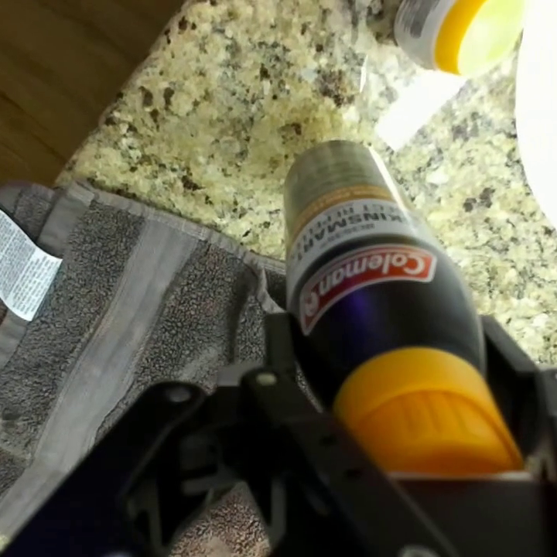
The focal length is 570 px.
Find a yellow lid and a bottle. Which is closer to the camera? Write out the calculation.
Yellow lid: pixel (481, 25), depth: about 21.6 cm
Bottle: pixel (391, 353), depth: about 12.4 cm
Compare the depths: 12.4 < 21.6
Closer to the camera: bottle
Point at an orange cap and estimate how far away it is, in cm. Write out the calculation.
Pixel: (415, 407)
Edges: (334, 411), (498, 411)
Span in pixels = 498 - 334 = 164 px
Physical span: about 3.3 cm
Depth = focal length * physical span / span in pixels = 570 * 3.3 / 164 = 11.5 cm
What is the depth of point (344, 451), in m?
0.093
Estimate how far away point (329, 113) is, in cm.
32.9
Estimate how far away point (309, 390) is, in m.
0.148
